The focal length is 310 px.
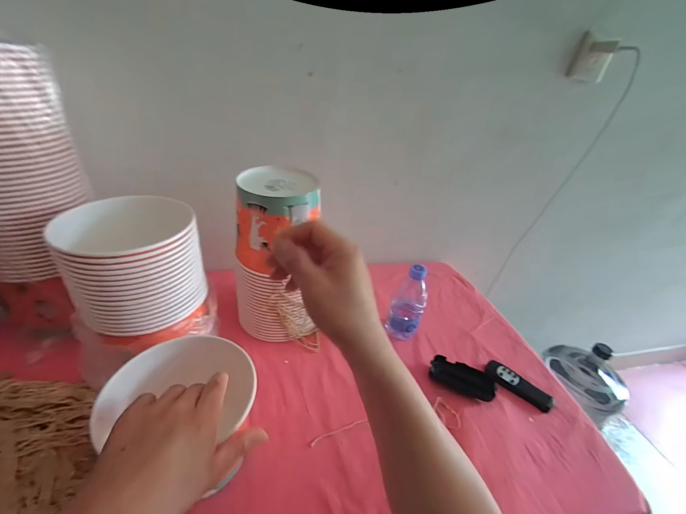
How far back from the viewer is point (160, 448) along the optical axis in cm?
25.8

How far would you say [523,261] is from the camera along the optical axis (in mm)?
1229

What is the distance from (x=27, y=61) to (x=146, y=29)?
0.278 m

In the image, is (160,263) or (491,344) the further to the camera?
(491,344)

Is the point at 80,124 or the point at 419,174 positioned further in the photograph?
the point at 419,174

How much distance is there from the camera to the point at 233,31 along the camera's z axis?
2.178 ft

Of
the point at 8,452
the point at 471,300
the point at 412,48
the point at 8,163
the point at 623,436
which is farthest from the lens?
the point at 623,436

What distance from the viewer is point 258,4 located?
2.148 feet

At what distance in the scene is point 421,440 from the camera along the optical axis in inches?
11.57

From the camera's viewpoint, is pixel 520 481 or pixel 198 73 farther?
pixel 198 73

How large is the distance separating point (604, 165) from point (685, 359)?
1267 mm

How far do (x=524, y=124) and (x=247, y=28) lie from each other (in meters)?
0.664

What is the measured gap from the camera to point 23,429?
14.71 inches

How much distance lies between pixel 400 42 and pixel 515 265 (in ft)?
3.210

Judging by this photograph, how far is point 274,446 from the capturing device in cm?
43.9

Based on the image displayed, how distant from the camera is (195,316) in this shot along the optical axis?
0.469 metres

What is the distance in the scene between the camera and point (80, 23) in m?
0.509

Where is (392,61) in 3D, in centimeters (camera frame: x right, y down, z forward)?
(10.6, -42.1, 66.9)

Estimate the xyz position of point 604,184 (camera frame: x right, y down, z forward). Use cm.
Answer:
(90.2, -24.9, 107.2)

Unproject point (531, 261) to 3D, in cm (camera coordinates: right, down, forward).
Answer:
(72.6, 1.7, 119.8)

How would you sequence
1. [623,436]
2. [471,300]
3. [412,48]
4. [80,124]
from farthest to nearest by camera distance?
[623,436] > [471,300] > [412,48] > [80,124]

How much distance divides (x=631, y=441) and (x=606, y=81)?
1.380 m

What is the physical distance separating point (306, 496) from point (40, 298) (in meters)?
0.504
